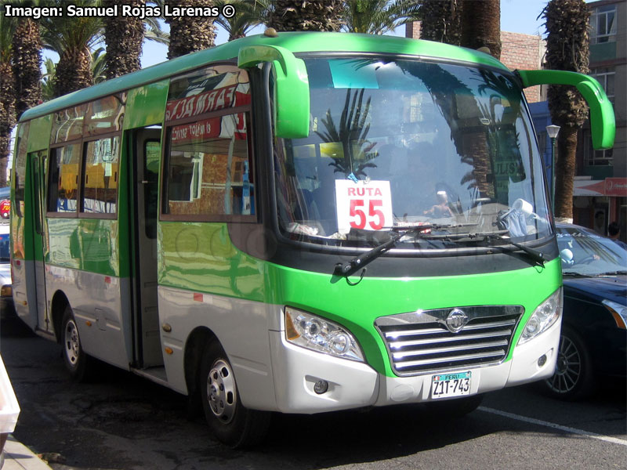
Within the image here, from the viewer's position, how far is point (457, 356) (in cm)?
527

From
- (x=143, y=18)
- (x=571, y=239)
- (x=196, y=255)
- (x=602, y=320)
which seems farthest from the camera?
(x=143, y=18)

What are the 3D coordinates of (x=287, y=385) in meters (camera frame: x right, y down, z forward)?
(-0.16, 0.94, 4.93)

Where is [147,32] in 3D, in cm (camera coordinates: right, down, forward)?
(-684, -836, 3238)

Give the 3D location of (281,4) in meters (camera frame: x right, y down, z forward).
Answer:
(-0.55, -4.01, 13.65)

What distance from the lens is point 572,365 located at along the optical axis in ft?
23.8

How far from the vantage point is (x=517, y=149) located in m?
6.00

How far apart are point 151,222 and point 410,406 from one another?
2.87 meters

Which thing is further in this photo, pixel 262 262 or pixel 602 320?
pixel 602 320

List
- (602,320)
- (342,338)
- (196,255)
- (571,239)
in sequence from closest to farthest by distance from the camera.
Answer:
(342,338)
(196,255)
(602,320)
(571,239)

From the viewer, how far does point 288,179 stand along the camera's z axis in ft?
16.8

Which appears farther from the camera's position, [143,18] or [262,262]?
[143,18]

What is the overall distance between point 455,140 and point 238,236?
5.58 feet

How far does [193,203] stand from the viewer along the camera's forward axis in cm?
604

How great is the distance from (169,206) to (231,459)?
2077 millimetres

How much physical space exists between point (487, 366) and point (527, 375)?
1.42ft

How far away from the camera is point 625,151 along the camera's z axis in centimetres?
3306

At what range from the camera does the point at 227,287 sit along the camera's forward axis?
18.1ft

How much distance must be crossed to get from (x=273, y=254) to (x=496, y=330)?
1.67m

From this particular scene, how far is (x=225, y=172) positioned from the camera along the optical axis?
223 inches

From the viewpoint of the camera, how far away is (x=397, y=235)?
16.9 feet

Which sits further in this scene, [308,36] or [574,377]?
[574,377]

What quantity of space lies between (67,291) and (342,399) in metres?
4.46
